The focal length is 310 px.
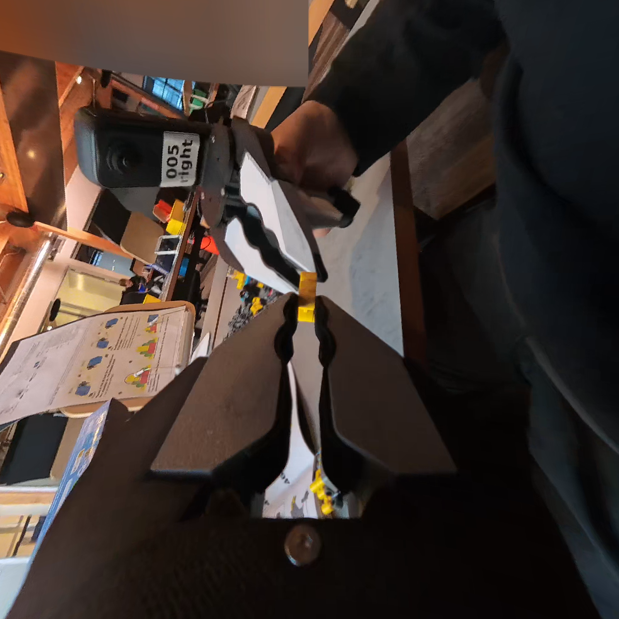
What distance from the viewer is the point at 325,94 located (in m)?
0.274

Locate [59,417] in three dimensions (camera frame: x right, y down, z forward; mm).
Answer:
(-1244, 546, 1505)

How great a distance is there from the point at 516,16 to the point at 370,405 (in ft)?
0.496

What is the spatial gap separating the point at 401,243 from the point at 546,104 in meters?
0.180

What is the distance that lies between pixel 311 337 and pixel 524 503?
1.063ft

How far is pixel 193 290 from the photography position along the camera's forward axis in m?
2.380

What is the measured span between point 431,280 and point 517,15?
280mm

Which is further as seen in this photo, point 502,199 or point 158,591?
point 502,199

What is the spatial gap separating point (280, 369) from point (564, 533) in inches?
9.71

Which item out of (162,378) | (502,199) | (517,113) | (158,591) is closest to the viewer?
(158,591)

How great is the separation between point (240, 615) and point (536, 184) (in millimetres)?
189

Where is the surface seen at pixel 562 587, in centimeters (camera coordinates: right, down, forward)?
(3.9, 4.3, 4.6)

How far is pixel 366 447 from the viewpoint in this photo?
67 mm

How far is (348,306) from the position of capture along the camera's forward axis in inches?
13.00

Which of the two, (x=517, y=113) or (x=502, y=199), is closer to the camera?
(x=517, y=113)

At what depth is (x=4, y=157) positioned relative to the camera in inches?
187.64

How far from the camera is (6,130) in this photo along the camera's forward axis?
444.0cm

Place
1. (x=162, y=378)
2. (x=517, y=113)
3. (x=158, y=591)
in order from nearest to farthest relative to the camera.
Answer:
1. (x=158, y=591)
2. (x=517, y=113)
3. (x=162, y=378)

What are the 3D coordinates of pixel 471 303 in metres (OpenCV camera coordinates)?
(0.168, -0.004, 0.324)

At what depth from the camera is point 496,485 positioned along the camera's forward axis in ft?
0.197

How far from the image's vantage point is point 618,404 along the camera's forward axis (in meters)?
0.132

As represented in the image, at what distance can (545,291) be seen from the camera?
153 mm

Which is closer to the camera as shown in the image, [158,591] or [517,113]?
[158,591]
